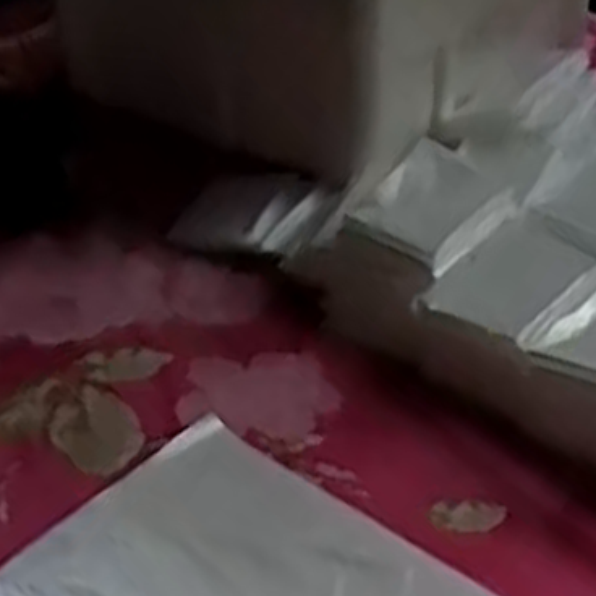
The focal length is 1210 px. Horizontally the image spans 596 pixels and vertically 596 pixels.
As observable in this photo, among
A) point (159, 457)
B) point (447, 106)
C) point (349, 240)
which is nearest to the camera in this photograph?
point (159, 457)

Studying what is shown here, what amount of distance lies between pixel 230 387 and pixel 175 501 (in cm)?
9.2

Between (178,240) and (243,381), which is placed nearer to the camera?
(243,381)

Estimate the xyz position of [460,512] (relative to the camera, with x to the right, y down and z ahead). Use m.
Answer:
(0.078, 0.104, 0.586)

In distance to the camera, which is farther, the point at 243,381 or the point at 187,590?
the point at 243,381

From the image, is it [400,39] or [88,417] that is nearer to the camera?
[88,417]

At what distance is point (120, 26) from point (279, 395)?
27.7 centimetres

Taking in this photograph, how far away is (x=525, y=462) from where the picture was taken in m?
0.602

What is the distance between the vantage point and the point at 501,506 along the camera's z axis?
58.7 centimetres

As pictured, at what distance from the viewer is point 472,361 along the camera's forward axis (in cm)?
62.6

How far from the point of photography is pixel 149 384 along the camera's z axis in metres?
0.657

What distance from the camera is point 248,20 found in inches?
31.61

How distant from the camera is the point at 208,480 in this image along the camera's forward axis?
23.23 inches

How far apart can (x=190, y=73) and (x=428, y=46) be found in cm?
15.4

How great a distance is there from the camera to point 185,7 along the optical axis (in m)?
0.789

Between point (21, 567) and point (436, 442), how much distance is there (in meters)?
0.218

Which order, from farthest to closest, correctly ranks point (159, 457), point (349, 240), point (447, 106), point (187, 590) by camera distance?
point (447, 106)
point (349, 240)
point (159, 457)
point (187, 590)

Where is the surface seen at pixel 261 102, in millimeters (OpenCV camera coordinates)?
(-25, -127, 810)

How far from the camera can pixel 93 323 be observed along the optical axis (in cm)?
69.7

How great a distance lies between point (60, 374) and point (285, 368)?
12.5 cm

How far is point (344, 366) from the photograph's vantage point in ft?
2.167

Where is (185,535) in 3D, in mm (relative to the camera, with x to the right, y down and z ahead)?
(-53, 111, 560)

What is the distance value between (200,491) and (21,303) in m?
0.189
